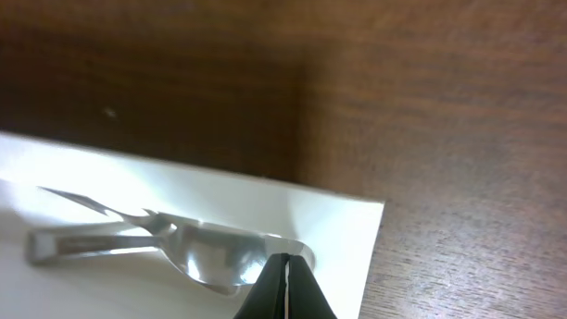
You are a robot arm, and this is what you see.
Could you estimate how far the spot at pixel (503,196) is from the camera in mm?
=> 129
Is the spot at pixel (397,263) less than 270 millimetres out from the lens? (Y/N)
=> Y
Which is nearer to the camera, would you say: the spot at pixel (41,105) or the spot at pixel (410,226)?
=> spot at pixel (410,226)
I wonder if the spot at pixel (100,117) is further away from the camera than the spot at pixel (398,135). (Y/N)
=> Y
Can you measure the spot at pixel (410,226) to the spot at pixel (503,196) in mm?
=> 41
